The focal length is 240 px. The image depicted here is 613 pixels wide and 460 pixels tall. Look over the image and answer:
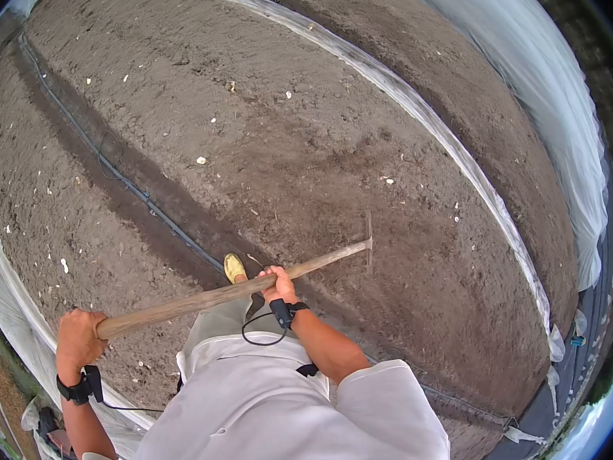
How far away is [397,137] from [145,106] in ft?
4.774

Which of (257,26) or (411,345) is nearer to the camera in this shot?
(257,26)

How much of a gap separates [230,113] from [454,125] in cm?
161.7

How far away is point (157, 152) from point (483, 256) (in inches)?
89.36

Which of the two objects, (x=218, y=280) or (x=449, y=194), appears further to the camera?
(x=449, y=194)

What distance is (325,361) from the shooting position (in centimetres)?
44.9

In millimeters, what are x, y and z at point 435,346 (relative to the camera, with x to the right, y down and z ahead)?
(957, 844, 1448)

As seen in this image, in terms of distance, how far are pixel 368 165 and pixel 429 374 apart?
1794 mm

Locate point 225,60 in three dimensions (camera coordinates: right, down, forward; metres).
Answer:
(-0.445, -0.967, 1.073)

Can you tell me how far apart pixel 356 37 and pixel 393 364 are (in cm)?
187.4

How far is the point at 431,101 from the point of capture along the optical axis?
4.818ft

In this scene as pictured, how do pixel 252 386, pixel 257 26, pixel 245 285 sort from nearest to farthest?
pixel 252 386 → pixel 245 285 → pixel 257 26

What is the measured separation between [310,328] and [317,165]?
0.907 m

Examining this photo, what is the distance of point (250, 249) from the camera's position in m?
1.257

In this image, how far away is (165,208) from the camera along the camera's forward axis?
1.193m

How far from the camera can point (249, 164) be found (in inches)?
43.97

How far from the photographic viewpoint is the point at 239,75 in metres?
1.109

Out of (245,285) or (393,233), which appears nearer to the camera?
(245,285)

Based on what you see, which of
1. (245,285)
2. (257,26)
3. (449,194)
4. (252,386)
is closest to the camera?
(252,386)

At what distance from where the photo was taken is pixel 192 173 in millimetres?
1056

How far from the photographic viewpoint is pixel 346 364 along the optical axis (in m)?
0.418

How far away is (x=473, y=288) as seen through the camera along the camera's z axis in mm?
1509

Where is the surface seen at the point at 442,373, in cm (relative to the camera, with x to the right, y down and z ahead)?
(116.0, 118.7, 153.2)
